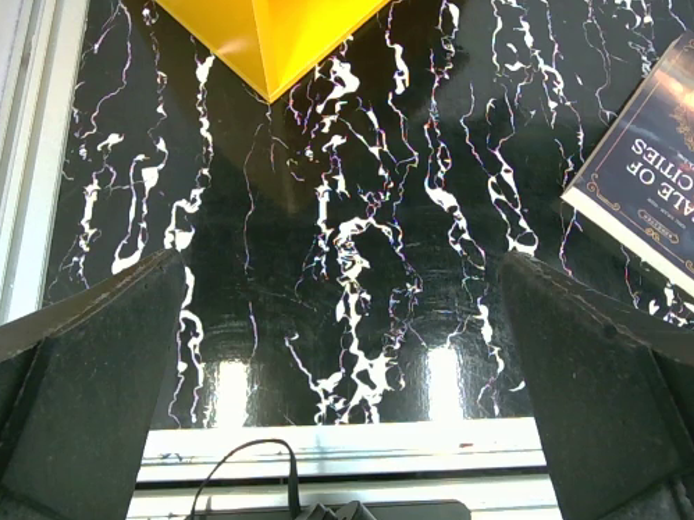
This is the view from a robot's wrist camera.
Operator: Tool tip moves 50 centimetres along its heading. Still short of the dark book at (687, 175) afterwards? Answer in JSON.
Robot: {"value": false}
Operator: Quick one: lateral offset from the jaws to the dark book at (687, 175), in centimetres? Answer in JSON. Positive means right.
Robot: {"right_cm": 28.2}
